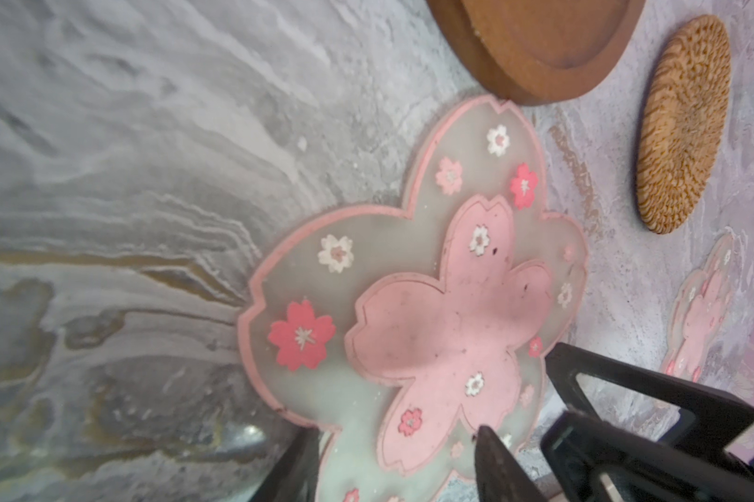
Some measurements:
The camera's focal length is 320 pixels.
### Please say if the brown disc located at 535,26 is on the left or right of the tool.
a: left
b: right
b

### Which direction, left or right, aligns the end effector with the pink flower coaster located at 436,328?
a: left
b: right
b

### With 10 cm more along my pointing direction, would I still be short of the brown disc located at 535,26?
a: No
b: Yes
a

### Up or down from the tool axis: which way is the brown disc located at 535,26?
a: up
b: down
a

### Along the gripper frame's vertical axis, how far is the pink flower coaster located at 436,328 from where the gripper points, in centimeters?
1.9 cm up

